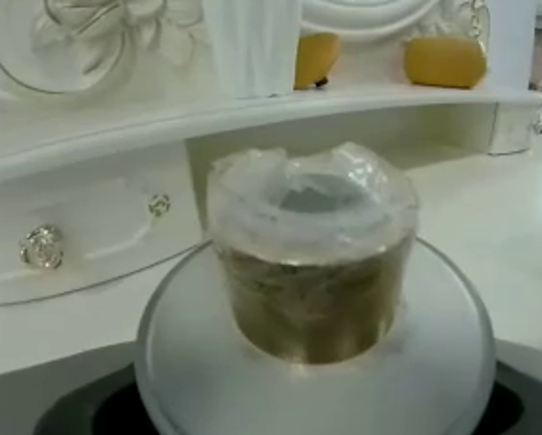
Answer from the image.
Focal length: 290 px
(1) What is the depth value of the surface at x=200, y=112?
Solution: 158 mm
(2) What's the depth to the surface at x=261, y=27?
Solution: 166 mm
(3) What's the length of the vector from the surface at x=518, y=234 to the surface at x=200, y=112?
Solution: 247 mm
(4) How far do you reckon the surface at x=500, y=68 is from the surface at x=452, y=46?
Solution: 383 mm
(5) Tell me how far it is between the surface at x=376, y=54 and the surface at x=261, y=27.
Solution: 198 mm
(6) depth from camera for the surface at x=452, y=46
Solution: 240 mm
